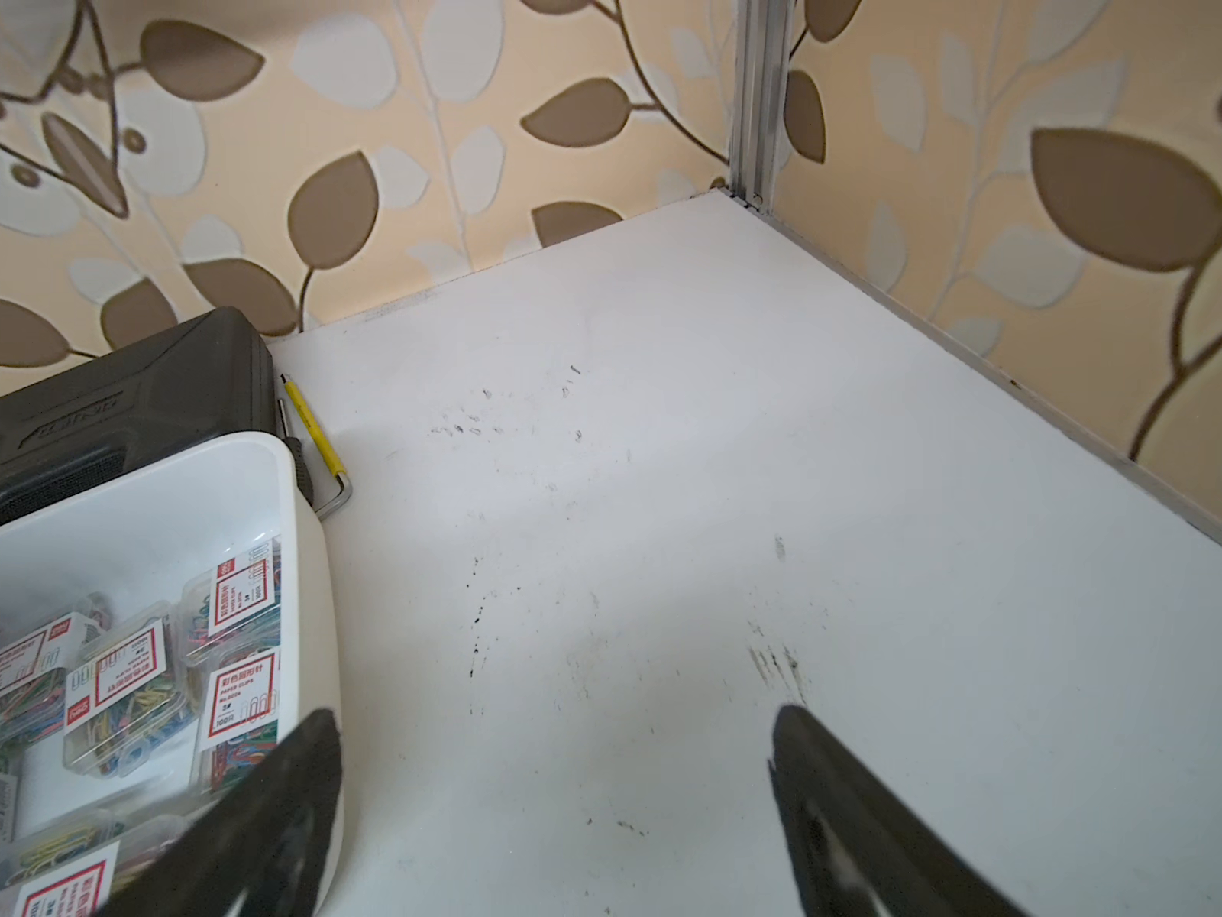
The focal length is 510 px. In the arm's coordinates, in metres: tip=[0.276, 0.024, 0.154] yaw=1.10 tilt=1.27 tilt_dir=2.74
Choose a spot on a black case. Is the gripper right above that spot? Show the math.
Black case: at (179, 390)
Going straight down, the gripper lands at: (637, 885)
Gap right in the picture ≈ -0.293 m
Gap up in the picture ≈ 0.259 m
Picture right, in the arm's axes = (cos(yaw), sin(yaw)) = (cos(1.10), sin(1.10)) = (0.454, 0.891)
Picture up, in the arm's axes = (-sin(yaw), cos(yaw)) = (-0.891, 0.454)
Move = gap right × picture right + gap up × picture up = -0.293 × (0.454, 0.891) + 0.259 × (-0.891, 0.454) = (-0.364, -0.143) m
Goal = tip + move = (0.276, 0.024) + (-0.364, -0.143) = (-0.088, -0.119) m
Length of the move = √((-0.364)² + (-0.143)²) = 0.391 m
Lined up (within 0.02 m)? 0.391 ≥ 0.02, so no
